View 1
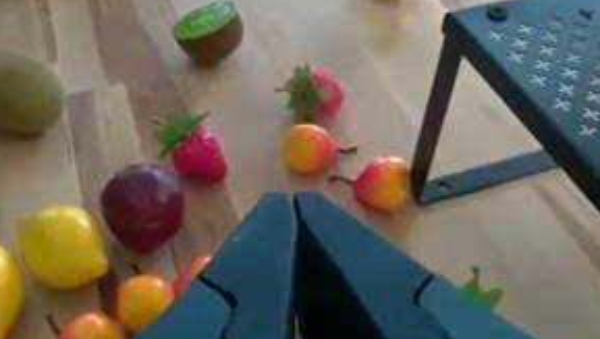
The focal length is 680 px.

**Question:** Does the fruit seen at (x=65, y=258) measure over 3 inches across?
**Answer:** nope

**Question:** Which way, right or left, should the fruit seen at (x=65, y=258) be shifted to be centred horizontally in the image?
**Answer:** right

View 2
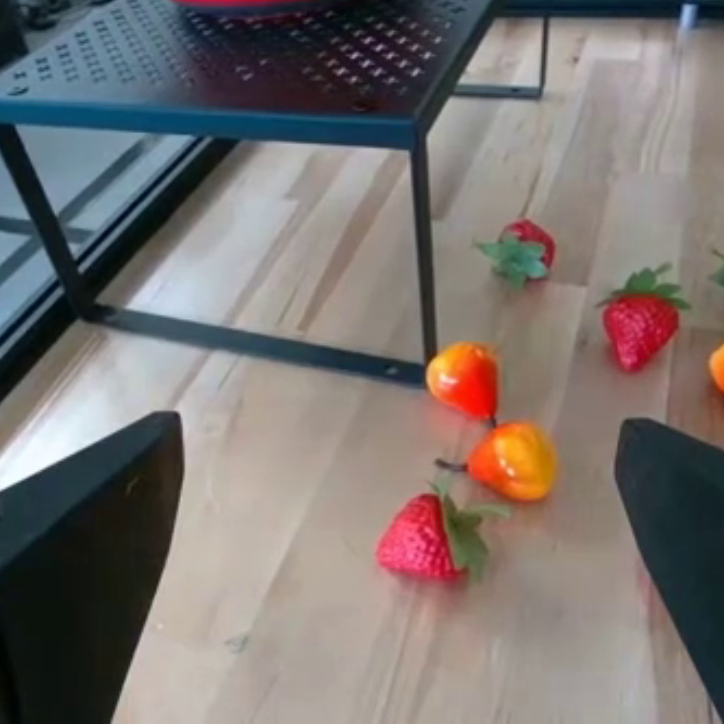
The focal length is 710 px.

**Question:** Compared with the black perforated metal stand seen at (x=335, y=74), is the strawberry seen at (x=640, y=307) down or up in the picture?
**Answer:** down

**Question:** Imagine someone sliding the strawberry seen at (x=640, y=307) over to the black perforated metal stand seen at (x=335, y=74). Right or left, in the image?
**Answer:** left

